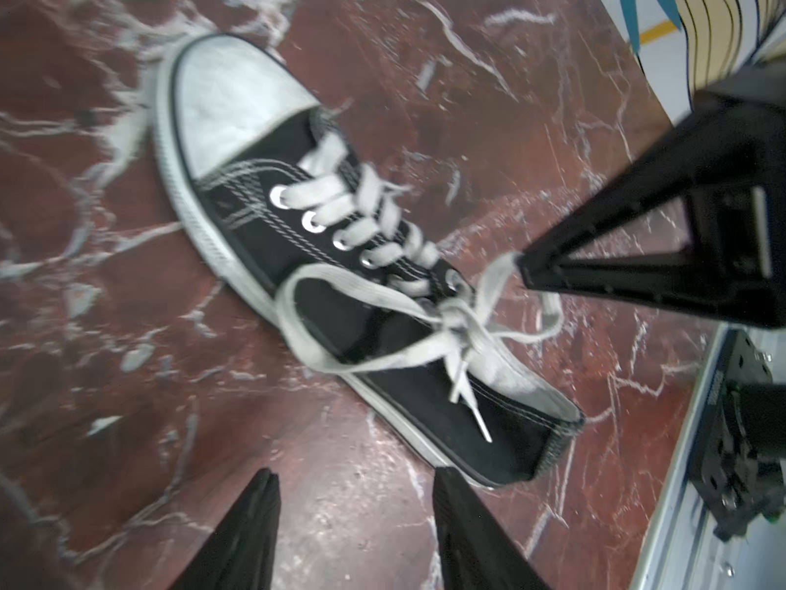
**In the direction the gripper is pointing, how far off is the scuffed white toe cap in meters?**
approx. 0.102 m

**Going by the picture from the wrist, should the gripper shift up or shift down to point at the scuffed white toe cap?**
up

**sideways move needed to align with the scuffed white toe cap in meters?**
0.054 m to the left

